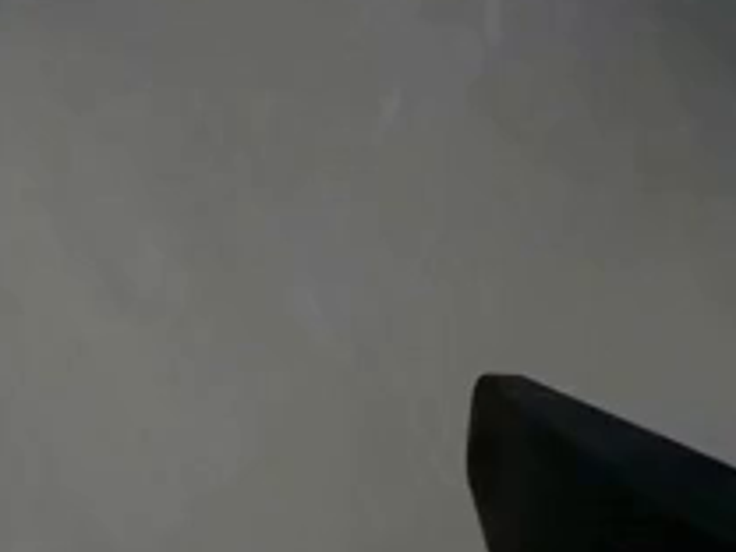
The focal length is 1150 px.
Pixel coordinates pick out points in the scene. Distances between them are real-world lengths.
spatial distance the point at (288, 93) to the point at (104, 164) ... 5.8 cm
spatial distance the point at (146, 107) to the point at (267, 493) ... 11.9 cm
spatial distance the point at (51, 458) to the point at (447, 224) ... 12.4 cm
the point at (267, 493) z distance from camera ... 29.7 cm
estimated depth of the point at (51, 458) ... 29.5 cm
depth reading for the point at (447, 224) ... 32.8 cm
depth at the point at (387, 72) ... 34.5 cm
